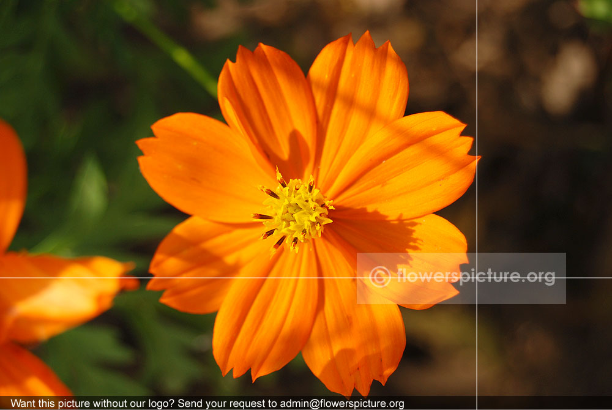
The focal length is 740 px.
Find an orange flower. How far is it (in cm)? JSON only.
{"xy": [299, 208], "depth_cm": 11.7}
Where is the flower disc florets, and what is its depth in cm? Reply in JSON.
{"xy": [294, 212], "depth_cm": 11.7}
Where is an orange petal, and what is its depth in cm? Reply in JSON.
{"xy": [350, 330], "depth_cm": 11.7}
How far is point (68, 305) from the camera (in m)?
0.130
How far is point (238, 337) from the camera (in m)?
0.118
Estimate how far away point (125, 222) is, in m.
0.155
